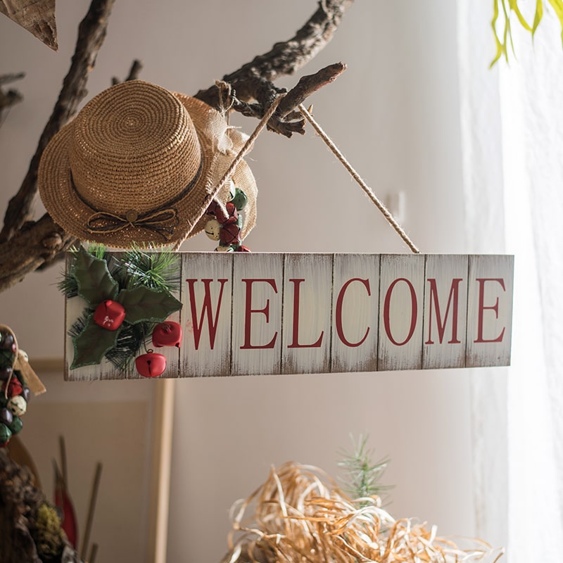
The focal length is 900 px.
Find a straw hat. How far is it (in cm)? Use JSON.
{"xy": [141, 167], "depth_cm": 84.7}
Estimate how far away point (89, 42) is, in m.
1.01
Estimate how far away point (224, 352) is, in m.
0.78
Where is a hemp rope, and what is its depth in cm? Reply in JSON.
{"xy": [239, 155], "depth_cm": 79.3}
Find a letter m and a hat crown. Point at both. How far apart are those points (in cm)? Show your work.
Letter m: pixel (437, 312), depth: about 83.6 cm
Hat crown: pixel (133, 149), depth: about 85.0 cm
Gap across the image: about 32.5 cm
Depth gap = 85.0 - 83.6 = 1.4 cm
Total distance = sqrt(gap across the image^2 + depth gap^2) = sqrt(32.5^2 + 1.4^2) = 32.5 cm
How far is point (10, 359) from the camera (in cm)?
92.0
